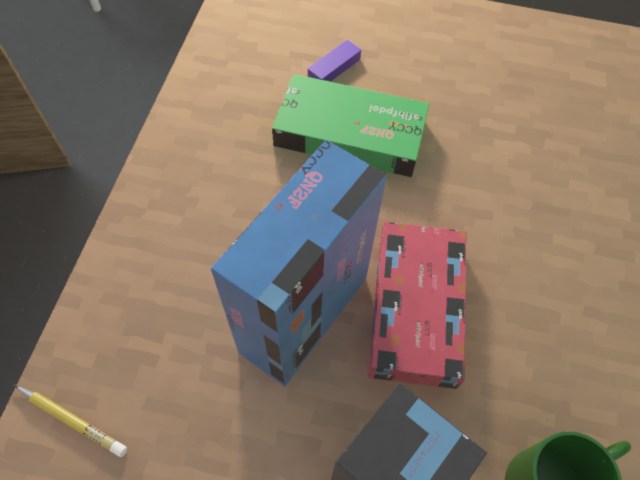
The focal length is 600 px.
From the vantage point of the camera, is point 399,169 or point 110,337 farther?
point 399,169

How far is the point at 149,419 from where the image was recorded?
0.609 m

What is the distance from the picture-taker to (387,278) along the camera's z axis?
64.7 centimetres

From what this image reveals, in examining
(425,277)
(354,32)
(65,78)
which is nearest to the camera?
(425,277)

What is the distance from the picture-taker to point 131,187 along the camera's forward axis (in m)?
0.741

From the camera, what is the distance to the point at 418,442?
16.02 inches

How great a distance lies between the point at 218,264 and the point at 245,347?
6.40 inches

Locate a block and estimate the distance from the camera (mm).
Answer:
(335, 62), 820 mm

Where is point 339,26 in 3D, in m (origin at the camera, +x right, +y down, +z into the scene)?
(0.028, -0.311, 0.879)

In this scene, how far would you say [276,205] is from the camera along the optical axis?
488 millimetres

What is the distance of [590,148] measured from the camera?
78.1 centimetres

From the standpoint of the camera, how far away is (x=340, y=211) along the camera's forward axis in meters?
0.486

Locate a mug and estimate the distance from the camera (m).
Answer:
(568, 459), 0.585 m

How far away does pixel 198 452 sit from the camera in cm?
59.5

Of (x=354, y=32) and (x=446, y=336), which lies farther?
(x=354, y=32)

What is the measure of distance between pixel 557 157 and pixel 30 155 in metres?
1.533

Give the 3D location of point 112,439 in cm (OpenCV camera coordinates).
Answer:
(-20.3, 19.5, 59.2)

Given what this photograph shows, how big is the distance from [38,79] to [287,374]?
1.802 metres

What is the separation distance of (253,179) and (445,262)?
258 millimetres
